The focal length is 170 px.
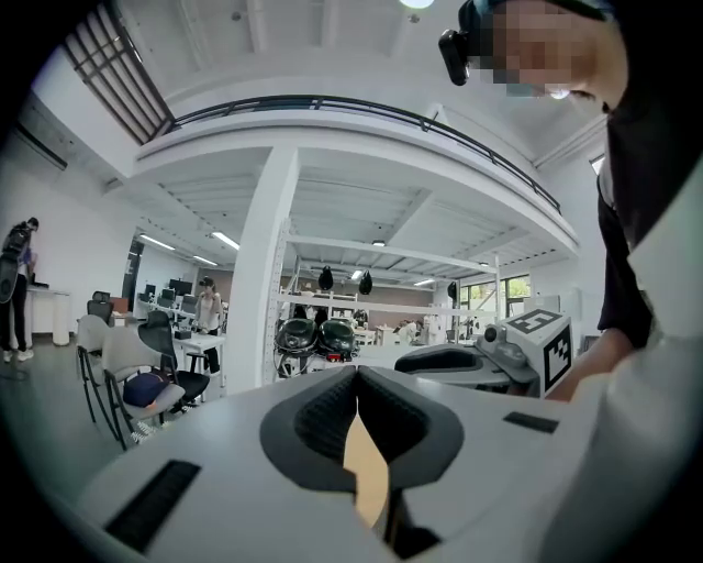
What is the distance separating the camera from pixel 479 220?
2217mm

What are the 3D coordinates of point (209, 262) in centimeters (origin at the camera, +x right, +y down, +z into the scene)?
(-433.1, -61.6, 406.0)

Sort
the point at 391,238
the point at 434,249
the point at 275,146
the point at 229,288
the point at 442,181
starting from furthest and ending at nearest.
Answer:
1. the point at 229,288
2. the point at 434,249
3. the point at 391,238
4. the point at 442,181
5. the point at 275,146

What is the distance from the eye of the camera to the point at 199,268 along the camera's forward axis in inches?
174.23

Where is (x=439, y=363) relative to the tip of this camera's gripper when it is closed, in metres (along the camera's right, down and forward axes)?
(0.100, 0.047, 0.071)

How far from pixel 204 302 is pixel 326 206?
8.047 feet

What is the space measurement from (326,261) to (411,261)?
0.863 m

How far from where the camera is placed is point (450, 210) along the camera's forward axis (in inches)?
84.22

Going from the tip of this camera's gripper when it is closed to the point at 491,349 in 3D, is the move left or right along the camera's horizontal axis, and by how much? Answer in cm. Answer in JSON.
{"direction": "right", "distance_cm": 16.6}

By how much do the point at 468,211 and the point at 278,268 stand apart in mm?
2626

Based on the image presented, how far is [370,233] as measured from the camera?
3.157 m

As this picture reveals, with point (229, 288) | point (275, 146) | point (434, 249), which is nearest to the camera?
point (275, 146)

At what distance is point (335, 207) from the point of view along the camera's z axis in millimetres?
2401

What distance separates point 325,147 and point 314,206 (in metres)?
1.304

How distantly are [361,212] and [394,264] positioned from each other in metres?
1.332

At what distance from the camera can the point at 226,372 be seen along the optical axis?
848 millimetres

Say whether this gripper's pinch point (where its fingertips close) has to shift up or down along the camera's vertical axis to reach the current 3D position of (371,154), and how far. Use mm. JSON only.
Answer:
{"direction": "up", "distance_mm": 1141}

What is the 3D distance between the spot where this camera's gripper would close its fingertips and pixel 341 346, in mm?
1110

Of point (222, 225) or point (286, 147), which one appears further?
point (222, 225)

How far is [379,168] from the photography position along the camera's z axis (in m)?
1.334

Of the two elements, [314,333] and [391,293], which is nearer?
[314,333]

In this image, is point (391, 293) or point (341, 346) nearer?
point (341, 346)

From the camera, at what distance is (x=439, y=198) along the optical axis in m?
1.925

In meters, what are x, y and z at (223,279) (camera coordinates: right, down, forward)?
(-4.136, -0.091, 4.513)

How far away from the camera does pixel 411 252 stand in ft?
4.059

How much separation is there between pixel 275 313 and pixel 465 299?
612.2 cm

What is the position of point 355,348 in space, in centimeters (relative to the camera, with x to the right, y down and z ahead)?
(1.7, 52.2, 127.2)
